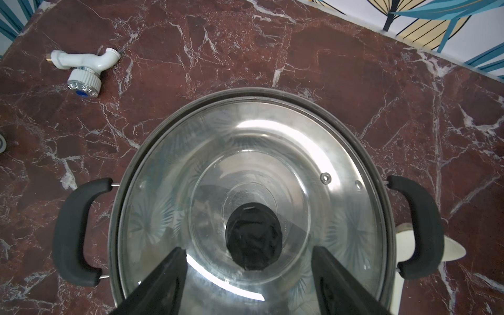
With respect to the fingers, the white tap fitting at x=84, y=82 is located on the left.
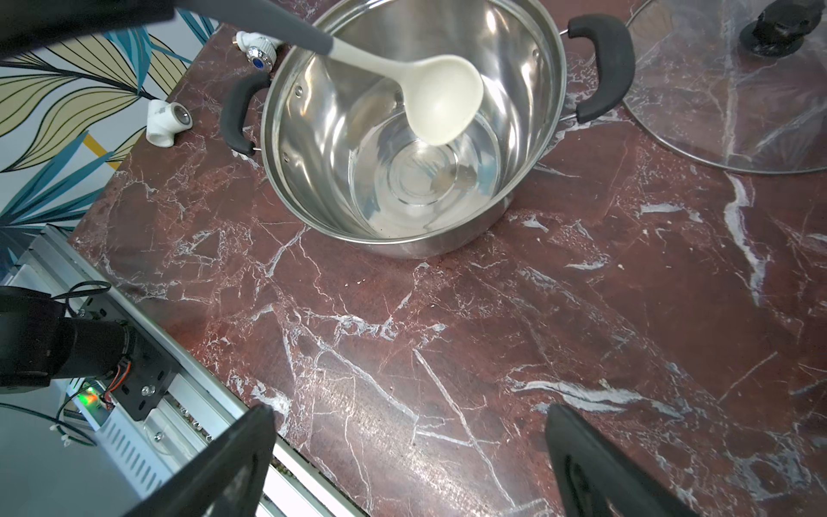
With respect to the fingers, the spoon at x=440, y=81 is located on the right.
